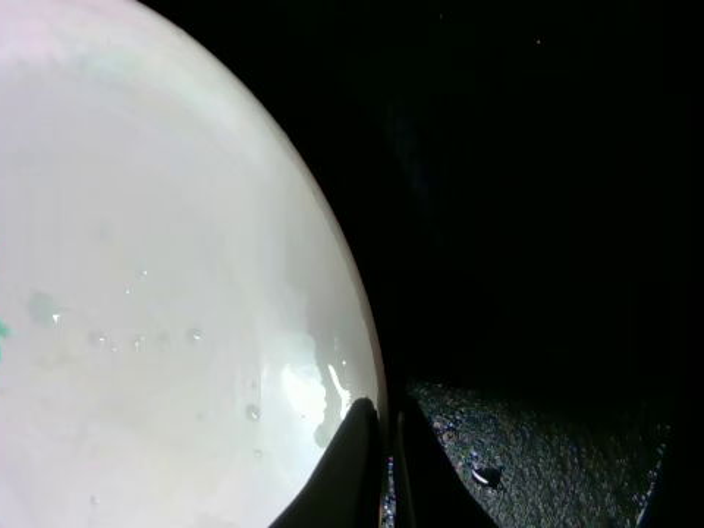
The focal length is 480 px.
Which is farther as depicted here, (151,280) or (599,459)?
(151,280)

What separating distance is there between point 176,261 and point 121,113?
3.8 cm

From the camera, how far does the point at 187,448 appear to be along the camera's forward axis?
0.129 meters

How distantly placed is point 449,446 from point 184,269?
7.7 cm

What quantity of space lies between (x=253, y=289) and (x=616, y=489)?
0.093 m

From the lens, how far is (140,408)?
0.433ft

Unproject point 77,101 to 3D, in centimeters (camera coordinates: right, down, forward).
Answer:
(-6.8, -4.0, 12.0)

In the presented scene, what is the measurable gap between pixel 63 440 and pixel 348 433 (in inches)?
4.29

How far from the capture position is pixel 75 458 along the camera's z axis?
142 millimetres

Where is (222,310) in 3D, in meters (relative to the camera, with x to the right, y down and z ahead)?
(-0.032, 0.011, 0.119)

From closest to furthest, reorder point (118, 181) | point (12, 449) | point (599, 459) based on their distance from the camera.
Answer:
point (599, 459) < point (118, 181) < point (12, 449)

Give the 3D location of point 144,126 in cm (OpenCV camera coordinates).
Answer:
(-5.0, -3.3, 11.6)

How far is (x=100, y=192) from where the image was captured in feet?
0.404

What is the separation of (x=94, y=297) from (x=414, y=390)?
0.287 feet

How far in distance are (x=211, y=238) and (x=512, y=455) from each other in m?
0.086

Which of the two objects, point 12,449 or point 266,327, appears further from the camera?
point 12,449

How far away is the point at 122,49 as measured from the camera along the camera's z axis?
0.370ft

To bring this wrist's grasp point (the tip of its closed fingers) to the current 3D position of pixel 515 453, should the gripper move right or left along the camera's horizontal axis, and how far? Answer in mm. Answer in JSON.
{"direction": "right", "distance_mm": 32}

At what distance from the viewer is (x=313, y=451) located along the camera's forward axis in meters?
0.118

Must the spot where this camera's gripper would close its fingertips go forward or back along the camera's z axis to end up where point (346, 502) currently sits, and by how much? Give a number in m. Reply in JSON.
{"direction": "back", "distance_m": 0.036}

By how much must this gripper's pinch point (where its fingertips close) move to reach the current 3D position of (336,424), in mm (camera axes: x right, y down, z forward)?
(-8, 4, 20)

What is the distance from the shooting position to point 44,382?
0.140 m

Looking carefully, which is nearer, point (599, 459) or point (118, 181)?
point (599, 459)

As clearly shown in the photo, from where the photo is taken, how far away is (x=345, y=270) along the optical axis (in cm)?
10.8

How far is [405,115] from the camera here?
0.329 feet

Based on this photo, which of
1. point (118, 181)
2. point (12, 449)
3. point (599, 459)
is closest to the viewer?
point (599, 459)

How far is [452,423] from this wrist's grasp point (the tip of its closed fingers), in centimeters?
2.3
